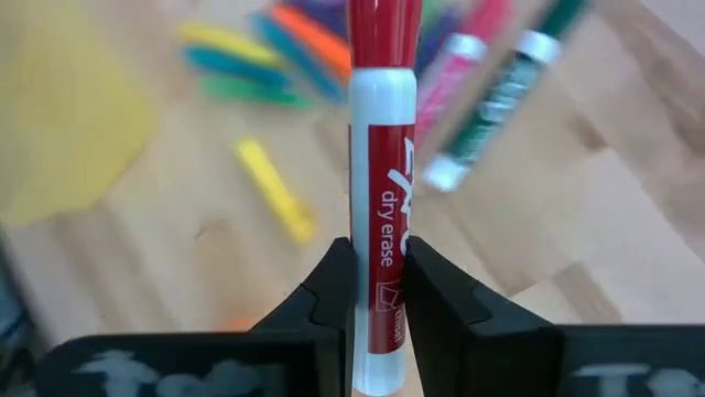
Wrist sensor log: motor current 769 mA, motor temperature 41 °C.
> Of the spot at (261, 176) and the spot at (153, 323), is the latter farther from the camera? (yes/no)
Yes
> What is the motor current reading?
The motor current is 769 mA.
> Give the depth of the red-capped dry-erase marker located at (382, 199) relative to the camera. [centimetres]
Approx. 9.0 centimetres
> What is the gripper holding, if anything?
The gripper is holding a red and white dry-erase marker.
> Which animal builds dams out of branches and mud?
The beaver
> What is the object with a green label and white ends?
It is a green marker lying on the wooden surface.
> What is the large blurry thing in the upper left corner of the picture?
It is a flat, pale yellow shape lying on the wooden surface.
